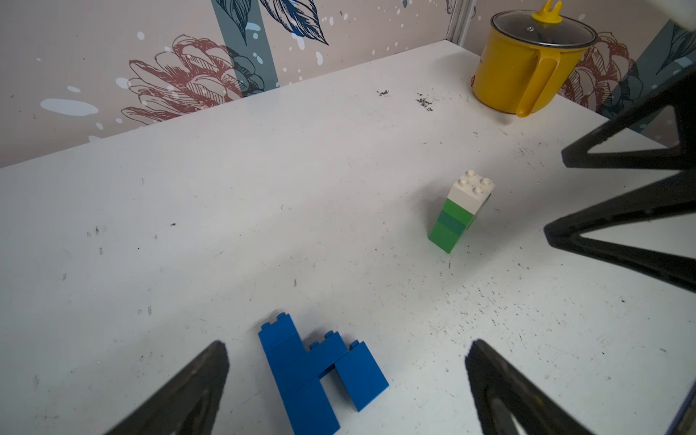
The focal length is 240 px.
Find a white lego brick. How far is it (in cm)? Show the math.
Location: (469, 192)
Edges: (460, 206), (480, 176)
Size in the image = sqrt((480 - 460)^2 + (206 - 176)^2) = 36 px
Physical size ≈ 3.6 cm
Depth = focal length * physical size / size in the image = 240 * 3.6 / 36 = 24.0 cm
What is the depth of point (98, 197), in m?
0.361
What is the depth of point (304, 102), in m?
0.518
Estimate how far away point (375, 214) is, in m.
0.347
